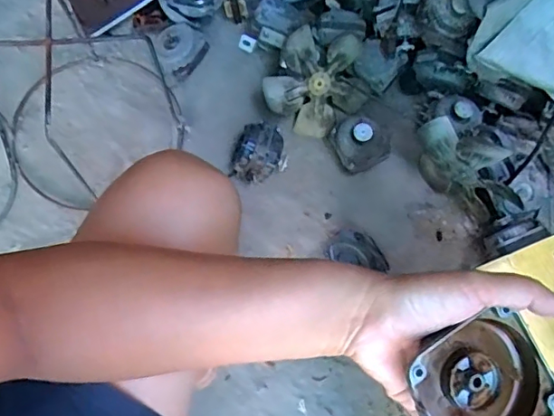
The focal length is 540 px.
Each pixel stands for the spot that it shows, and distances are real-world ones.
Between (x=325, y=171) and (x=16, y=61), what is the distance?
1.901 feet

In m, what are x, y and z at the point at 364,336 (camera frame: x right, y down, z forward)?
(0.052, 0.077, 0.319)

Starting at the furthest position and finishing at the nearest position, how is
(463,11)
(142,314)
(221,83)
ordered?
(221,83) → (463,11) → (142,314)

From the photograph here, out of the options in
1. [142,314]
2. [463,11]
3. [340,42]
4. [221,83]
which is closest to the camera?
[142,314]

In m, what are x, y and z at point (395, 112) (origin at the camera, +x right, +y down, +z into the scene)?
(0.201, -0.163, 0.914)

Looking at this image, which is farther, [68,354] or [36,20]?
[36,20]

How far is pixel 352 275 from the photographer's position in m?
0.322

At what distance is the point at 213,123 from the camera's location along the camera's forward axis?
3.174 feet

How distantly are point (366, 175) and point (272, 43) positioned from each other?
280 millimetres

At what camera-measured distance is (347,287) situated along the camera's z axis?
1.045 feet

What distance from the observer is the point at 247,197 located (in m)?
0.903

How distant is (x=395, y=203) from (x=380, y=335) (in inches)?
23.10

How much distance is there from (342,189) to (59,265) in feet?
2.063

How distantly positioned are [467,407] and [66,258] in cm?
26.0

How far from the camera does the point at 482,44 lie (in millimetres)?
728

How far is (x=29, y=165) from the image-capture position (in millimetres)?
870

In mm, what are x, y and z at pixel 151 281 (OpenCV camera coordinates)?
(-74, 43, 315)

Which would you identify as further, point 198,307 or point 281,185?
point 281,185

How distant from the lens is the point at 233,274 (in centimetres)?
32.6

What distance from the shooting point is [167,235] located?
373mm

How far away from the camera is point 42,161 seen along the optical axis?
87.0 cm

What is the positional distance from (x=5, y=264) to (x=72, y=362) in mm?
69

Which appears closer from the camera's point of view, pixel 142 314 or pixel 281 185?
pixel 142 314
